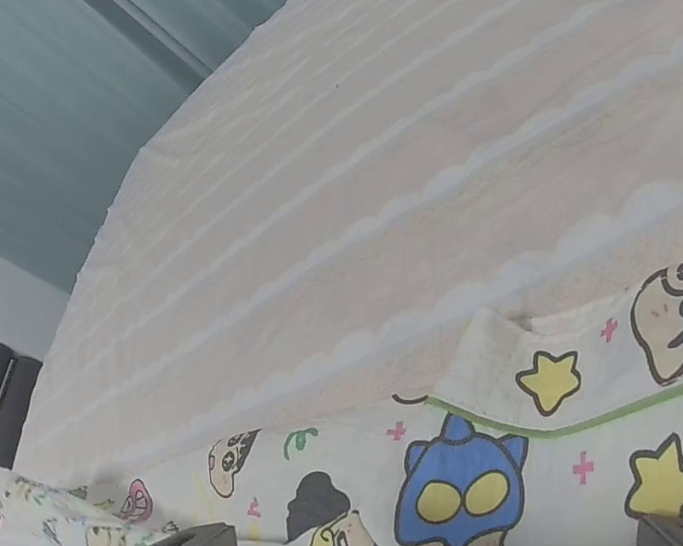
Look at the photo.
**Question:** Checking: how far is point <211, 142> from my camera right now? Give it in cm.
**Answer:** 67.5 cm

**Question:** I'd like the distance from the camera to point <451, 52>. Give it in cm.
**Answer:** 30.3 cm

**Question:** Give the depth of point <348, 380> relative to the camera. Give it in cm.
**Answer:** 20.3 cm

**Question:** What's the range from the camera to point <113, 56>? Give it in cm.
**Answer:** 140.4 cm

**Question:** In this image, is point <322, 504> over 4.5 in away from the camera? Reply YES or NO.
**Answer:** YES

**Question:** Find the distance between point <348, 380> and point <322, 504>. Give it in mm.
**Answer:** 59 mm

